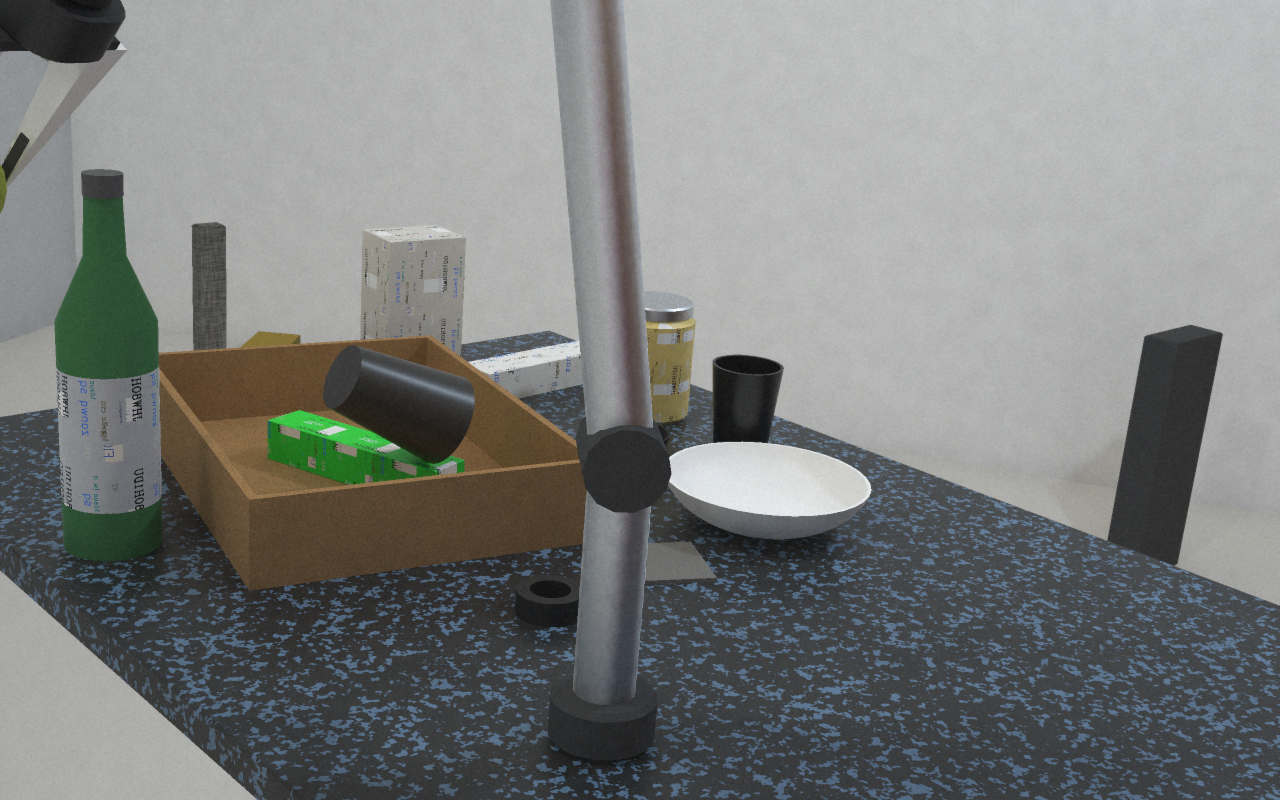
Q: The bowl near 767,488 and the bottle near 108,391: which of them is farther from the lens?
A: The bowl
Q: The spot at 1118,34 and the spot at 236,545: which of them is farther from the lens?
A: The spot at 1118,34
Q: The spot at 685,150 and the cup near 401,401: which of them is farther from the lens?
A: The spot at 685,150
Q: The spot at 586,144 and the spot at 153,488: which of them is farther from the lens?
A: The spot at 153,488
Q: The spot at 412,406 and the spot at 1208,347: which of them is farther from the lens?
A: The spot at 1208,347
